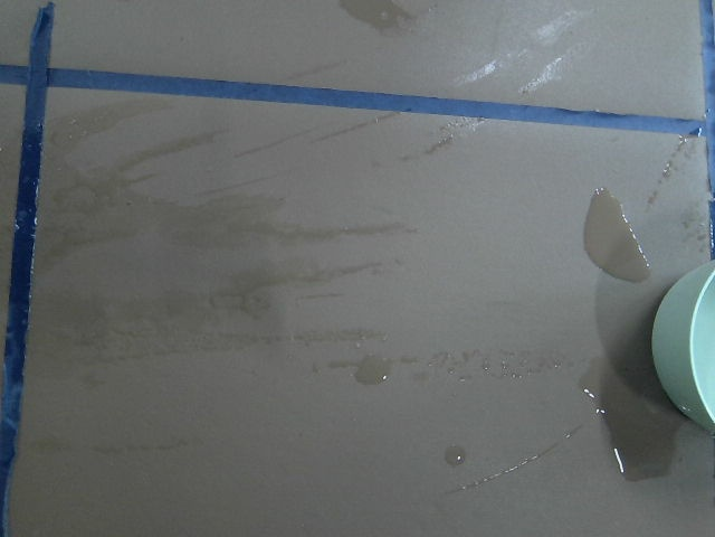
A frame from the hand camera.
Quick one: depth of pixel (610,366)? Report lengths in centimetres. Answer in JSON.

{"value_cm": 30.5}

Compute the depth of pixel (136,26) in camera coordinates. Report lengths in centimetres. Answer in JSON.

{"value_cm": 28.2}

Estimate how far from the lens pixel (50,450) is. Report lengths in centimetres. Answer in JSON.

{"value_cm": 25.9}

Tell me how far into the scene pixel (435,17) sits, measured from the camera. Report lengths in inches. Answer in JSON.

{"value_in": 12.1}

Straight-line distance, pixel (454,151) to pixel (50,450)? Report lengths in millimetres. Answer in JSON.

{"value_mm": 267}

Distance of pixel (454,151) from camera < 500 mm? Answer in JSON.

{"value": true}

